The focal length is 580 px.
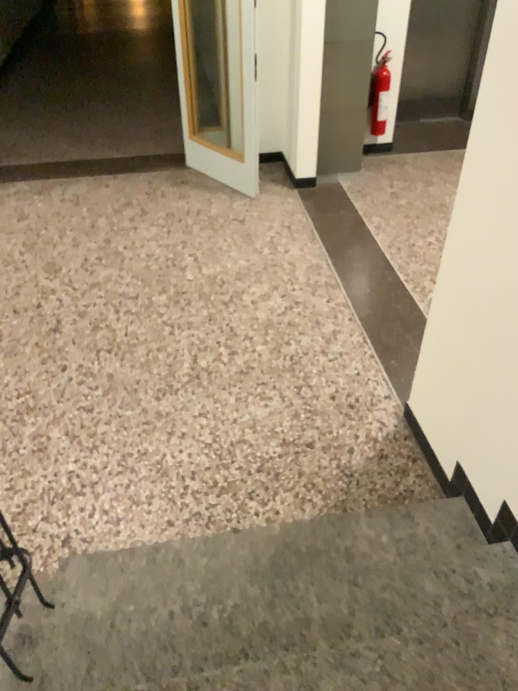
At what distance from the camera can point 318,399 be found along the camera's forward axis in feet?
9.80

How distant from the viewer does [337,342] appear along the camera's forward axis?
3336 millimetres

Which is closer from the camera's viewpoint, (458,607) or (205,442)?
(458,607)

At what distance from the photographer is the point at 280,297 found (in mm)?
3703

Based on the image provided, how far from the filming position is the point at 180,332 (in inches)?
136

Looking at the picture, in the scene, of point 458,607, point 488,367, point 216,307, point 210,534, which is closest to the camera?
point 458,607

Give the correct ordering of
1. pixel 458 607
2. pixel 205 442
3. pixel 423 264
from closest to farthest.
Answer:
pixel 458 607 → pixel 205 442 → pixel 423 264

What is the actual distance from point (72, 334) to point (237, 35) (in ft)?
8.74

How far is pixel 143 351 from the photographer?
3309 millimetres

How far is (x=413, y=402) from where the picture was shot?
2.79 meters

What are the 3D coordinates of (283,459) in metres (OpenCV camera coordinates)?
(0.12, 0.56, 2.69)

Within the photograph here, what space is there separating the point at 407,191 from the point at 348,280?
157cm

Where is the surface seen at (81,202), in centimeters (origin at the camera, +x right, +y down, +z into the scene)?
(-145, -111, 475)

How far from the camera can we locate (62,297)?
372 centimetres

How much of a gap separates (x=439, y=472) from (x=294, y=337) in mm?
1184

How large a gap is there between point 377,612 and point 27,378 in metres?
2.21

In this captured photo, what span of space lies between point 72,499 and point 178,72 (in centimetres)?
373

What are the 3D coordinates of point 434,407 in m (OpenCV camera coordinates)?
(0.77, 0.30, 2.53)

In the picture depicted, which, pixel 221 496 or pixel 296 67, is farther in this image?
pixel 296 67

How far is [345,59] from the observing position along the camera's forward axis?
441 centimetres

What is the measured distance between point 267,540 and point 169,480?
58cm

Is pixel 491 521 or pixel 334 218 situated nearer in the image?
pixel 491 521

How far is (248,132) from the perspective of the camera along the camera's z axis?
15.6ft
